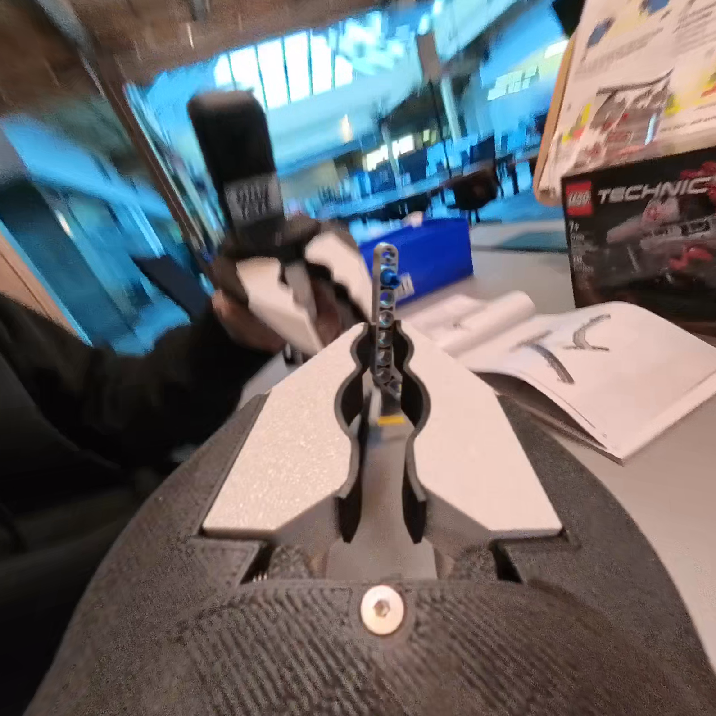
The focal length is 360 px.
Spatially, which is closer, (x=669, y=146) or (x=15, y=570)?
(x=15, y=570)

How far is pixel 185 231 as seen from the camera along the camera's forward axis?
4.97 metres

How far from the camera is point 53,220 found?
15.522 feet

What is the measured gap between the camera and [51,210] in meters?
4.69

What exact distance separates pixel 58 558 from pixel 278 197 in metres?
0.26

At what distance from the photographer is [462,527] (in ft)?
0.21

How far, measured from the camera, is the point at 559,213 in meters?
3.59

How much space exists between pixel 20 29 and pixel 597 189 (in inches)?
228.01

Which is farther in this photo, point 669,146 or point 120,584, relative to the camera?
point 669,146

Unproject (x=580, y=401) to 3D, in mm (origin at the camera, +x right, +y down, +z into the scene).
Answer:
(153, 29, 236)

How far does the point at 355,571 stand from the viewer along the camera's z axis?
0.709 feet

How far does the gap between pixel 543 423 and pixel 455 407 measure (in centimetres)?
20.9

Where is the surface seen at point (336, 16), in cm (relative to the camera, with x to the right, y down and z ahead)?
(-23.7, -430.2, 460.0)

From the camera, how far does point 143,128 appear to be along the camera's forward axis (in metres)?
4.60

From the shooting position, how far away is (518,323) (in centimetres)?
40.0

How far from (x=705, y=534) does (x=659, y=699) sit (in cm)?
17.9

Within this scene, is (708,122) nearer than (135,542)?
No
